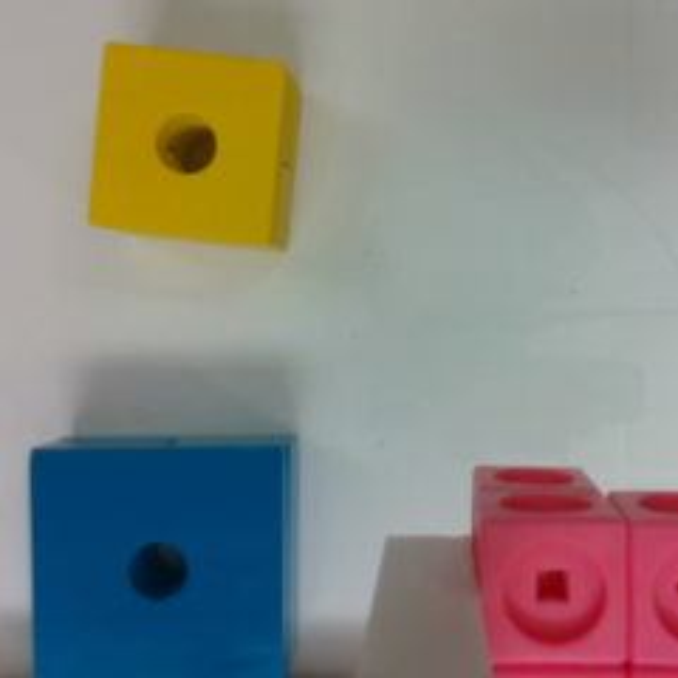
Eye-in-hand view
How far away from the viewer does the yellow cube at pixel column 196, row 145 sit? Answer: Around 25 cm.
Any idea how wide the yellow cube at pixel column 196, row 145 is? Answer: About 5 cm across.
